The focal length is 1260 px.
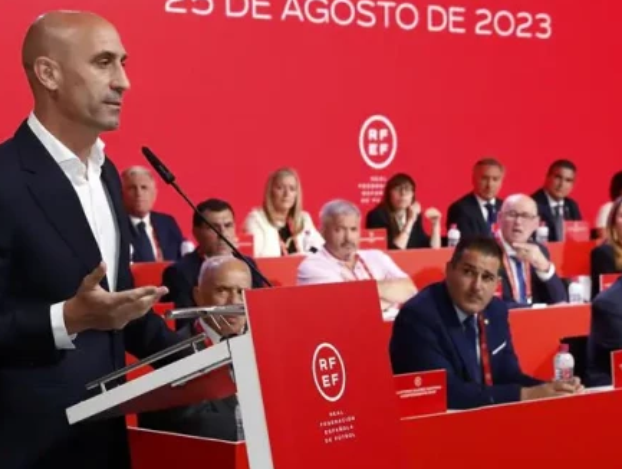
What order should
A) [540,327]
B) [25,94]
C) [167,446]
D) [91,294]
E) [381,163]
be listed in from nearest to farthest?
[91,294] → [167,446] → [540,327] → [25,94] → [381,163]

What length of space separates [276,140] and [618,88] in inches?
135

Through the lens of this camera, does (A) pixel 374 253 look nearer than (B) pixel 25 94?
Yes

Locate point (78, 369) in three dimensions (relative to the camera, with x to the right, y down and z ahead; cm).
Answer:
(-38, 22, 202)

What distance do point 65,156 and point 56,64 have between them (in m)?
0.15

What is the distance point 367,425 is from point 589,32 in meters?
8.91

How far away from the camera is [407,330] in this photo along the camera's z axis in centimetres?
411

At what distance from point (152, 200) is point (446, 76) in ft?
10.3

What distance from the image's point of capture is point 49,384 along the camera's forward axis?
78.4 inches

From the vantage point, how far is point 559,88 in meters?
10.3

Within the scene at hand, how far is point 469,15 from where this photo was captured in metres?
9.77

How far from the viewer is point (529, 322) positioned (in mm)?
4982

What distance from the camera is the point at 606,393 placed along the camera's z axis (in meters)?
3.17

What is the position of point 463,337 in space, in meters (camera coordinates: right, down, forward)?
(0.50, 0.34, 4.15)

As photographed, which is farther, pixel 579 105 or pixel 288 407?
pixel 579 105

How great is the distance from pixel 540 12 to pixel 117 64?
8.52 metres

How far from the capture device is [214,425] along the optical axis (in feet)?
10.8

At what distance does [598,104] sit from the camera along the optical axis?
1054 cm

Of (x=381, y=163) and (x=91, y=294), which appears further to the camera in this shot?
(x=381, y=163)

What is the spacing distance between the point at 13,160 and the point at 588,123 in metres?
8.95

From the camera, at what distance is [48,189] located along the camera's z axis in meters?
2.01

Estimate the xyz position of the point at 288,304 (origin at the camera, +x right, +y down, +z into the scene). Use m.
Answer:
(-0.04, 0.11, 1.94)

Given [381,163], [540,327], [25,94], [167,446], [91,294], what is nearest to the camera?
[91,294]
